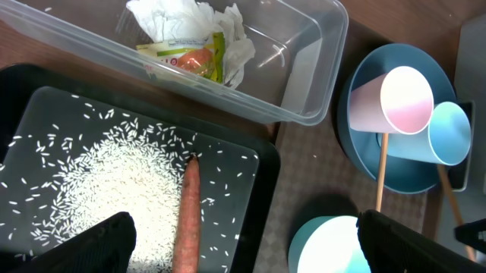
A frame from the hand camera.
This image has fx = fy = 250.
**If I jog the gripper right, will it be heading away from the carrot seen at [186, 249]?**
yep

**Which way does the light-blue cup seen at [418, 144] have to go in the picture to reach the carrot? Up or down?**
down

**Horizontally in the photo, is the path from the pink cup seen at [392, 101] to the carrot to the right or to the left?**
left

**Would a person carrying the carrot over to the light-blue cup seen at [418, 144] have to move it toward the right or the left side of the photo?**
right

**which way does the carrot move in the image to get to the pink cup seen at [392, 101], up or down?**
up

